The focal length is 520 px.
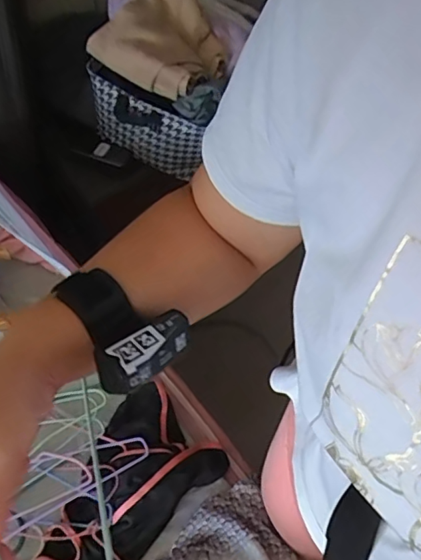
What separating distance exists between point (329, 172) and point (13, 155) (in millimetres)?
1052

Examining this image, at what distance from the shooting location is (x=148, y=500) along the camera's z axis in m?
0.712

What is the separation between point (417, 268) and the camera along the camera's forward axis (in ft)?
0.743

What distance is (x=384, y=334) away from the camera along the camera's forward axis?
250mm

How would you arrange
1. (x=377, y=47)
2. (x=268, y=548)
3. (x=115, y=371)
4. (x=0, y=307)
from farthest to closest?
1. (x=0, y=307)
2. (x=268, y=548)
3. (x=115, y=371)
4. (x=377, y=47)

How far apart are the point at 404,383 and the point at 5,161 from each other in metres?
1.100

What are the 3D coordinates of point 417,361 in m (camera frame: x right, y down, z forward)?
(0.099, 0.039, 0.245)

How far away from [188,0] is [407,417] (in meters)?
1.020

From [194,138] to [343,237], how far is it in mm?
841

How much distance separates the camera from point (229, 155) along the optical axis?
0.329 meters

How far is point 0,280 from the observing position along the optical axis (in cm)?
96.2

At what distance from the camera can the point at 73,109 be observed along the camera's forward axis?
3.761 feet

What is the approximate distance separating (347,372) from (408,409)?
3.5cm

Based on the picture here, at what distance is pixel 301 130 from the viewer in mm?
263

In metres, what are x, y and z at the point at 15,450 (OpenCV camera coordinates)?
(-0.111, 0.097, 0.298)

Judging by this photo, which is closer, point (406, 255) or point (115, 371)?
point (406, 255)

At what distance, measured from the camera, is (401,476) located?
273 millimetres

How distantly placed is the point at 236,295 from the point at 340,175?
20.5 cm

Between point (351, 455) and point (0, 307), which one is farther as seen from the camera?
point (0, 307)

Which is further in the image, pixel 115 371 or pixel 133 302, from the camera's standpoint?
pixel 133 302

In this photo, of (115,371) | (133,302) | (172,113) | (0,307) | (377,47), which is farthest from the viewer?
(172,113)

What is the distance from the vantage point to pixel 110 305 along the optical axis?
1.189ft

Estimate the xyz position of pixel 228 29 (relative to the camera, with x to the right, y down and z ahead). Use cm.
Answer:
(3.7, -49.9, 106.8)
